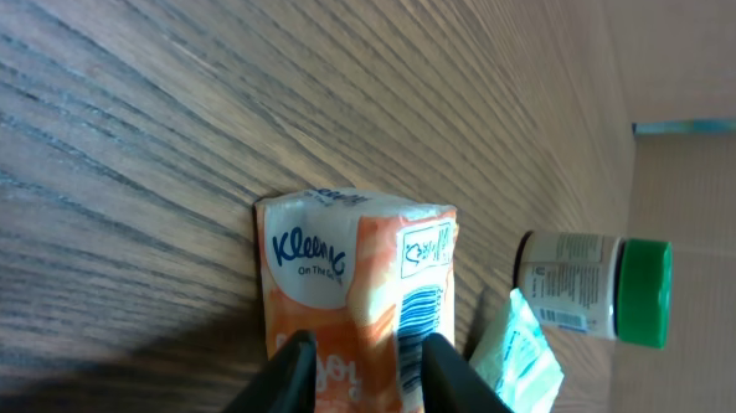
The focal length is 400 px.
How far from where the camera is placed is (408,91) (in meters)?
0.171

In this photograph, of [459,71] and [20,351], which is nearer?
[20,351]

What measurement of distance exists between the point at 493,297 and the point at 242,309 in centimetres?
17.8

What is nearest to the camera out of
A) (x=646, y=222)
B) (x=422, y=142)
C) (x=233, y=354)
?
(x=233, y=354)

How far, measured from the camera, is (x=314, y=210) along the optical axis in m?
0.097

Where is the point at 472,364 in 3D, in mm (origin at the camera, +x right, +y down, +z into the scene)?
(56, 85, 216)

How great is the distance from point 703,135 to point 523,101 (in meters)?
0.579

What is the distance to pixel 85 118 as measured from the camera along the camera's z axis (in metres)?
0.084

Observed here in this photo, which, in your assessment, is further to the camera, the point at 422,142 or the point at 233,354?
the point at 422,142

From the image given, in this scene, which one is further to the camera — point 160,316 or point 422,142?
point 422,142

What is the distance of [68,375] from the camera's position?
0.275 feet

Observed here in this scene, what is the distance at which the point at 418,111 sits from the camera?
0.584 feet

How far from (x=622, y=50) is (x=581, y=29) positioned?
19.4 cm

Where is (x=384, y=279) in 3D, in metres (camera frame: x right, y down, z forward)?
(0.003, 0.016, 0.086)

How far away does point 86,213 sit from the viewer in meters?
0.085

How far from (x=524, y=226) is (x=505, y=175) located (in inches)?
2.02

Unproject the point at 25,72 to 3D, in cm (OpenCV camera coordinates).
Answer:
(-6.5, -2.5, 7.6)

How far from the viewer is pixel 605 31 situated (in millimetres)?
467

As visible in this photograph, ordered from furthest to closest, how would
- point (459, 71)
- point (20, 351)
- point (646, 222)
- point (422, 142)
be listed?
point (646, 222)
point (459, 71)
point (422, 142)
point (20, 351)

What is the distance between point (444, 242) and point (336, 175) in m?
0.057

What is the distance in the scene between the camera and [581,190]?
1.350 ft

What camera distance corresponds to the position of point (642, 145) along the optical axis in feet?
2.285

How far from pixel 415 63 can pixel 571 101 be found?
25.8 centimetres
